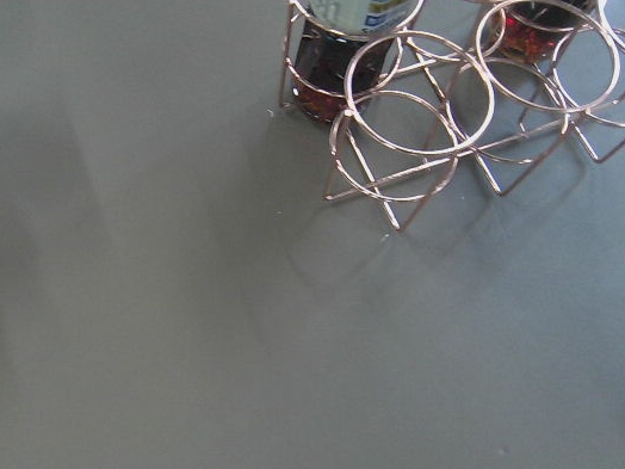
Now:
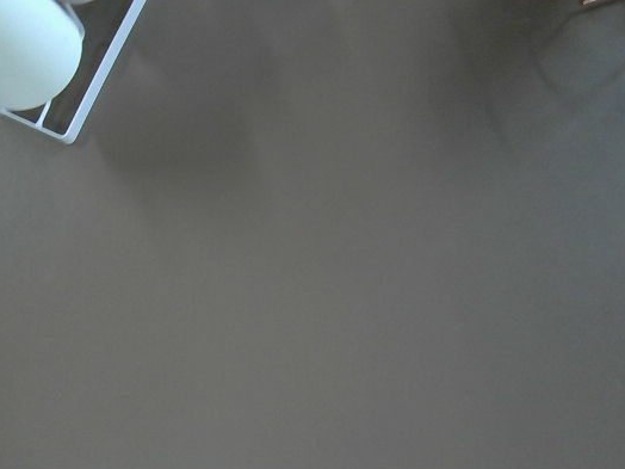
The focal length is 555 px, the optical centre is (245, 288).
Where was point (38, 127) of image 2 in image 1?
out of view
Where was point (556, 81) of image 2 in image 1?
[306, 272]
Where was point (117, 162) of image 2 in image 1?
out of view
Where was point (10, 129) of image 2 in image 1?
out of view
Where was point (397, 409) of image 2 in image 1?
out of view
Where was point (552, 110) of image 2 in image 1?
[304, 299]
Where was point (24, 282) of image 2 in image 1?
out of view
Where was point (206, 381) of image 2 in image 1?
out of view
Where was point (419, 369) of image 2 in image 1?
out of view
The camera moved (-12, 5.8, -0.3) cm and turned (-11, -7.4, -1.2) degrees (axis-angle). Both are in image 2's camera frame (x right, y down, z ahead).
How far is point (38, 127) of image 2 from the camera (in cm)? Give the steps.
Match in image 1: out of view, so can't triangulate
Depth by eye ≈ 42.7 cm
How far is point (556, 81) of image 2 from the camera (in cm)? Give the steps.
Match in image 1: (306, 272)
Lens distortion: small
Corrected for the turn = (306, 272) rotated by (11, 7.4, 1.2) degrees = (384, 164)
Shift in x = 384 - 556 = -172 px
Pixels from centre = 384 - 245 = 139 px
Depth = (focal length × move right - pixels from centre × move ahead) / shift = (555 × (-12) - 139 × (-0.3)) / (-172) = (-6660 - (-41.7)) / (-172) = -6618.3 / (-172) = 38.5 cm
